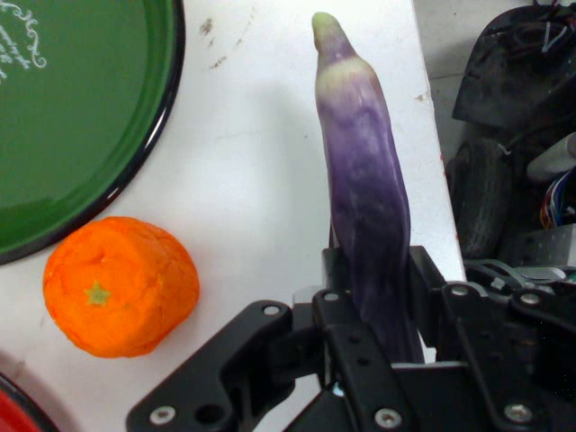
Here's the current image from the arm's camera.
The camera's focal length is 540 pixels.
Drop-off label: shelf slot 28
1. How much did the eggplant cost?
I can't tell its price from a photo.
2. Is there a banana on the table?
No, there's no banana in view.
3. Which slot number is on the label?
Slot 28.
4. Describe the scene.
A black gripper is around a long purple eggplant above a white tabletop. An orange fruit-like object sits to the left, near a green plate with a dark rim, and part of something red with a dark rim shows in the bottom-left corner. Beyond the table's right edge are a wheel, some cables and other equipment.
5. I'd like the distance from the camera to the orange located at (120, 286).
8.9 inches.
